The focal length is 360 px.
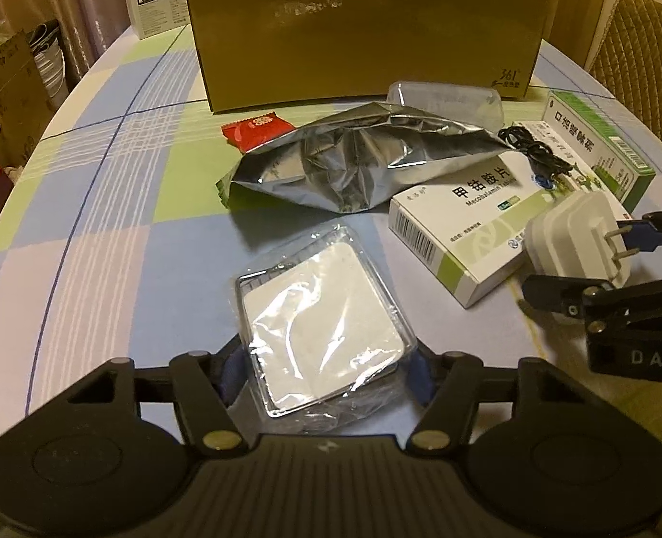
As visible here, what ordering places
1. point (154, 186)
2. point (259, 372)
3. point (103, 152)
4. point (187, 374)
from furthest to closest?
point (103, 152), point (154, 186), point (259, 372), point (187, 374)

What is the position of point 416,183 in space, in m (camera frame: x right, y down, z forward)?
(0.051, -0.050, 0.202)

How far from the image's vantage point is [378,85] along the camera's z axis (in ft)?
0.974

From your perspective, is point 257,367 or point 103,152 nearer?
point 257,367

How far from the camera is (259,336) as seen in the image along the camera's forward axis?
0.136 m

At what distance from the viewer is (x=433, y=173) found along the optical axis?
0.647 ft

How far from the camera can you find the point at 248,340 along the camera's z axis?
0.136 meters

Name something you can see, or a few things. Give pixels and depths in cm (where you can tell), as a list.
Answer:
- table [94, 244]: 20.8 cm
- clear plastic packet [322, 326]
- foil bag [347, 163]: 19.9 cm

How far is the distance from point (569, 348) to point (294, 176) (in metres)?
0.180

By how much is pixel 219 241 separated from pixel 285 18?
184 millimetres

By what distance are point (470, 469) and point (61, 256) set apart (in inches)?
10.46

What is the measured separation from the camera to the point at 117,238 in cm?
21.0

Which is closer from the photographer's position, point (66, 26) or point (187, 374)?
point (187, 374)

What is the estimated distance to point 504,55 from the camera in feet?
0.900

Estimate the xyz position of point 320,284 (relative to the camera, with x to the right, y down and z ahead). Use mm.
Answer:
(-4, 6, 143)

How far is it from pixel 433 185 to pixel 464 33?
17.9cm

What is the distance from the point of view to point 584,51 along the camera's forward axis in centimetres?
73.4

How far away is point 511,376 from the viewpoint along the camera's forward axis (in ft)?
0.287
